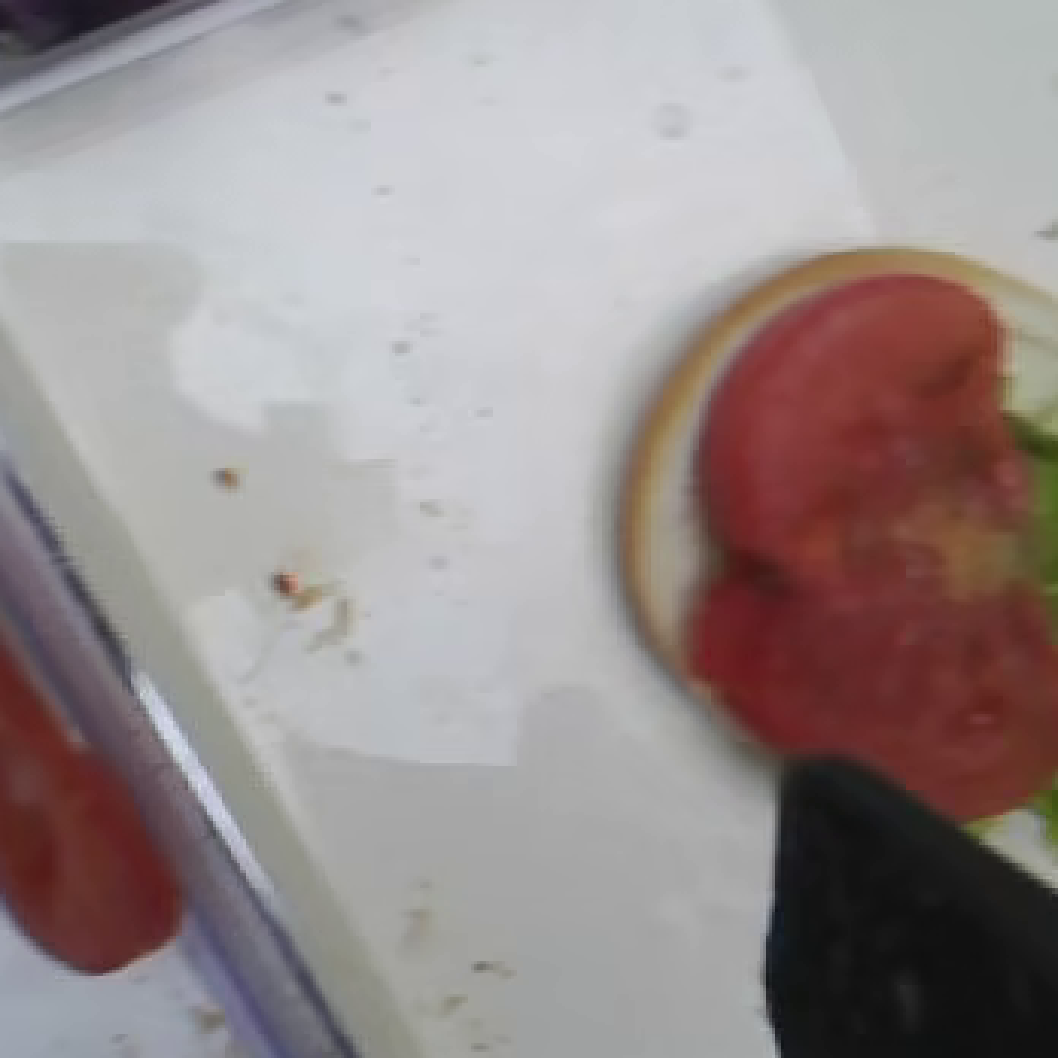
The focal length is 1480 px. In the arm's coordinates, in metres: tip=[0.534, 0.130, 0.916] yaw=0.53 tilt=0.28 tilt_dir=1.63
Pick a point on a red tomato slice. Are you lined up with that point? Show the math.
Red tomato slice: pixel (74, 867)
Going straight down, the gripper lands at: (222, 592)
Gap right in the image ≈ -0.025 m
Gap up in the image ≈ -0.034 m
Image right, in the arm's axes = (cos(yaw), sin(yaw)) = (cos(0.53), sin(0.53)) = (0.863, 0.506)
Image up, in the arm's axes = (-sin(yaw), cos(yaw)) = (-0.506, 0.863)
Move = gap right × image right + gap up × image up = -0.025 × (0.863, 0.506) + (-0.034) × (-0.506, 0.863) = (-0.004, -0.042) m
Goal = tip + move = (0.534, 0.130) + (-0.004, -0.042) = (0.530, 0.088) m
Length of the move = √((-0.004)² + (-0.042)²) = 0.042 m
Lined up (within 0.02 m)? 0.042 ≥ 0.02, so no
